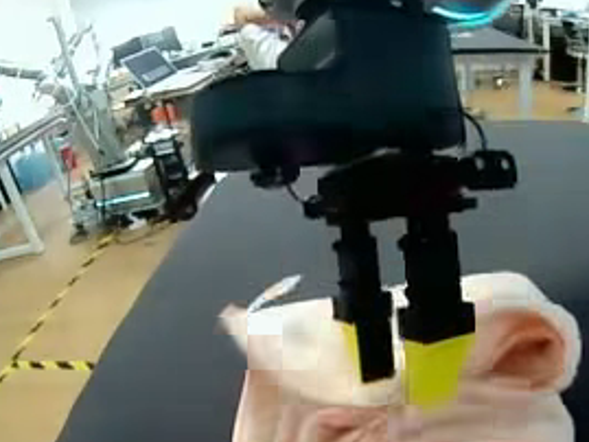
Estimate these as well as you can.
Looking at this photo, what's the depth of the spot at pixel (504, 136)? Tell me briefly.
0.73 m, roughly.

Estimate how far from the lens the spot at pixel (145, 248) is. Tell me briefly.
Somewhere near 2.29 m.

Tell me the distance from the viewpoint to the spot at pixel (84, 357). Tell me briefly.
Somewhere near 1.62 m.

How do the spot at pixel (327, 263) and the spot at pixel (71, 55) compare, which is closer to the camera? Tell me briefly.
Closer: the spot at pixel (327, 263)

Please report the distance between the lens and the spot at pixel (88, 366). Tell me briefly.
Approximately 1.58 m.

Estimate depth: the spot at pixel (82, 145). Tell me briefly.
2.66 m from the camera.

